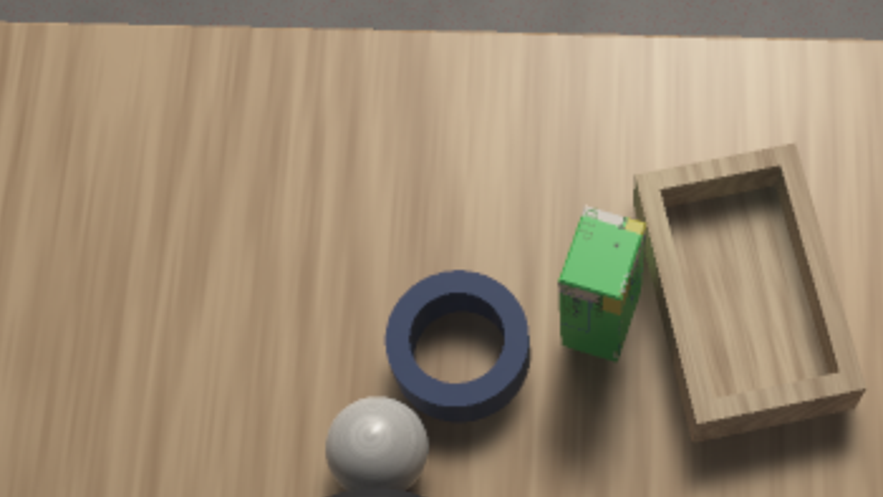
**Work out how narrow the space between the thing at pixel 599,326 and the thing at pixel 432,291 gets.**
11 mm

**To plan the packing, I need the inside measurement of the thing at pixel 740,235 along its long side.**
76 mm

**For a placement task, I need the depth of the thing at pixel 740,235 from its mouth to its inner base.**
17 mm

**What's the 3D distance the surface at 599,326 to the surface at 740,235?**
70 mm

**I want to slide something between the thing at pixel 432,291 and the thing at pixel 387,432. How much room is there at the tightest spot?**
5 mm

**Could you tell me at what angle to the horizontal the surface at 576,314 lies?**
90°

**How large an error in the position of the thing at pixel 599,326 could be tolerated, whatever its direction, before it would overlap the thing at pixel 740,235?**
5 mm

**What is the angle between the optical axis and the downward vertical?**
23°

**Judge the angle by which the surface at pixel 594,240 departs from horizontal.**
0°

